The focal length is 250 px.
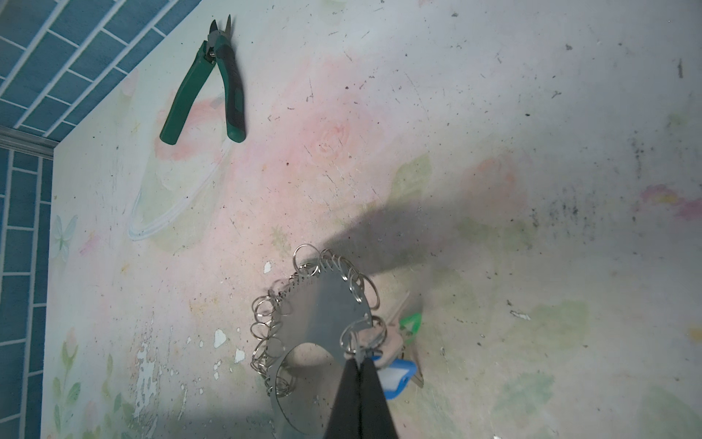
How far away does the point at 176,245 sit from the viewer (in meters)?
0.334

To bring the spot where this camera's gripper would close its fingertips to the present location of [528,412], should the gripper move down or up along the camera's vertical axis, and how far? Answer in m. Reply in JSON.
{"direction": "down", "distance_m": 0.061}

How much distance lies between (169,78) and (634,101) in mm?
543

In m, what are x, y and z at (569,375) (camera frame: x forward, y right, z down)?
(0.155, 0.133, 0.086)

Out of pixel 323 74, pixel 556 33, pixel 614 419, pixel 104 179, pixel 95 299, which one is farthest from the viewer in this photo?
pixel 104 179

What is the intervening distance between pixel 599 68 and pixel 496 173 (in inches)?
3.44

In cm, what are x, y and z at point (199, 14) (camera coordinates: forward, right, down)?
(37.1, -23.6, -30.1)

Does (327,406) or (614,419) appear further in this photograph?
(327,406)

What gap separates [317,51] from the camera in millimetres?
269

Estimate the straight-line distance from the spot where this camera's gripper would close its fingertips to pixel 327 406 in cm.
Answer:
14.9

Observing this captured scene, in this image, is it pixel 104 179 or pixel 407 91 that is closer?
pixel 407 91

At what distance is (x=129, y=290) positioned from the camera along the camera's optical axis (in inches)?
14.51

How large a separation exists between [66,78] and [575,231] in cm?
80.2

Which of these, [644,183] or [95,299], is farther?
[95,299]

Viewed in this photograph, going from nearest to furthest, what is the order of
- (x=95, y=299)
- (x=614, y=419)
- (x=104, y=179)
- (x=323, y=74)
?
(x=614, y=419) → (x=323, y=74) → (x=95, y=299) → (x=104, y=179)

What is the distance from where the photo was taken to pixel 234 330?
0.274 meters

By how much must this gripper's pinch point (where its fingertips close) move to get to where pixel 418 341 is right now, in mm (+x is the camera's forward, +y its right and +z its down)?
(100, 49, 32)

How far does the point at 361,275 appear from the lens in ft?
0.709

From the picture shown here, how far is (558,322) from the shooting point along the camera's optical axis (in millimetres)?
160

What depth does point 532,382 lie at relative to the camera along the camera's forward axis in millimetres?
162

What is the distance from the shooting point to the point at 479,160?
19.0 cm

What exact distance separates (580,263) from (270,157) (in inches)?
11.31

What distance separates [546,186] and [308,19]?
0.291 metres

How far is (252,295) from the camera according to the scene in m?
0.269

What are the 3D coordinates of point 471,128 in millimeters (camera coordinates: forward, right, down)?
(195, 90, -74)

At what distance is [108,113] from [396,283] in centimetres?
60.9

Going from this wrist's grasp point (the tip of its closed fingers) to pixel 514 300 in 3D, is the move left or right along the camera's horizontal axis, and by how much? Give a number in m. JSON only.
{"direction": "right", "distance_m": 0.110}
